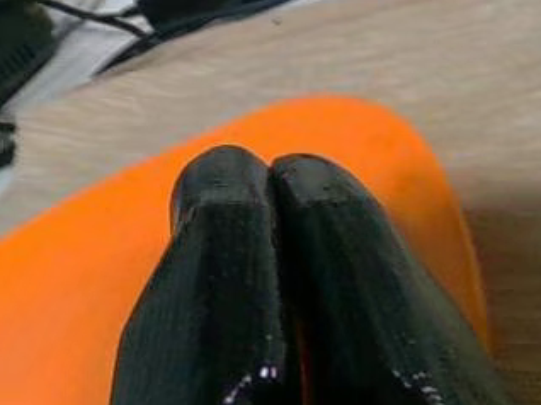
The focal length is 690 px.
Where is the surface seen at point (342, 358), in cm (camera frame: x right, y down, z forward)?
(0.6, 1.4, 6.4)

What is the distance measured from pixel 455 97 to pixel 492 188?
0.04 metres

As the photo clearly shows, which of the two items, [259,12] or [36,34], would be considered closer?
[259,12]

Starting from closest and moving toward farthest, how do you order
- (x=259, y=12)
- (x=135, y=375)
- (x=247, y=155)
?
1. (x=135, y=375)
2. (x=247, y=155)
3. (x=259, y=12)

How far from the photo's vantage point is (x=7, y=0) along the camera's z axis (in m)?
0.49

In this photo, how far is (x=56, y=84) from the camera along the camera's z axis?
46.2 centimetres

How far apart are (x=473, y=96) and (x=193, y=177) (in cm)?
13.2

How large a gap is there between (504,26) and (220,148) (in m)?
0.15

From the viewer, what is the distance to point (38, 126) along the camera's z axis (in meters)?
0.36

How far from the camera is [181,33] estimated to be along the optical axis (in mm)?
368

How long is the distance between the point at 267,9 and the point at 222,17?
0.085ft

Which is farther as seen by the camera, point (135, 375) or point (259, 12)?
point (259, 12)

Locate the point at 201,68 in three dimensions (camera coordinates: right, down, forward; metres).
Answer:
(-0.033, -0.065, 0.323)

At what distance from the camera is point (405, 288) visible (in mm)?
68

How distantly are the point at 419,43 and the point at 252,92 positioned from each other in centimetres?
7.4

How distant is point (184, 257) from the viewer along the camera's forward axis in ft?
0.23

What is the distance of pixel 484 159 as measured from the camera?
0.567 feet

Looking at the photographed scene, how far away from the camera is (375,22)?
264mm

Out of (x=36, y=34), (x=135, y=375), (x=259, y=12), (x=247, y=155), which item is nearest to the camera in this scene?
(x=135, y=375)

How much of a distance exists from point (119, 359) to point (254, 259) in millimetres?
16

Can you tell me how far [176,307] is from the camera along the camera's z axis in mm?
65

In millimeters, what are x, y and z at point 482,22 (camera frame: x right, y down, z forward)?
(69, -59, 222)
